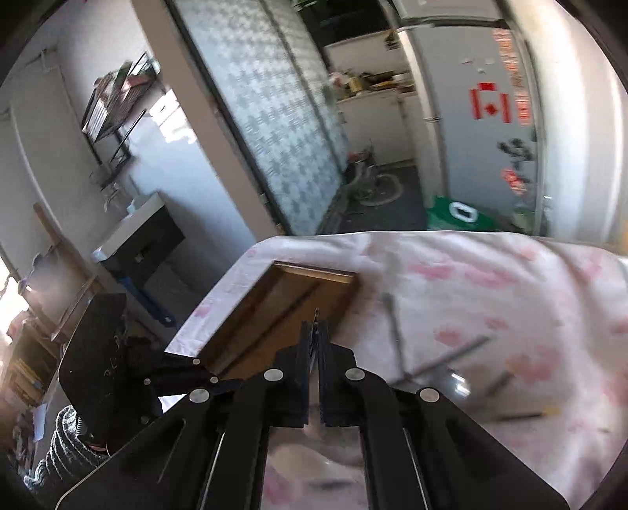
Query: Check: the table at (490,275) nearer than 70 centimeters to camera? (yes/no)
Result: yes
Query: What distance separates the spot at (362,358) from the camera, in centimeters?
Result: The depth is 26.9 centimeters.
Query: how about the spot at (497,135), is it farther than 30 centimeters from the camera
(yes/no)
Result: yes
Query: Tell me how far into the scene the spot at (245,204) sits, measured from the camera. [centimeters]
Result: It's roughly 81.5 centimeters from the lens.
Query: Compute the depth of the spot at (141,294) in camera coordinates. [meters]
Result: It's roughly 0.910 meters from the lens.
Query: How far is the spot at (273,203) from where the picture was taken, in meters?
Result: Estimated at 1.017 meters.
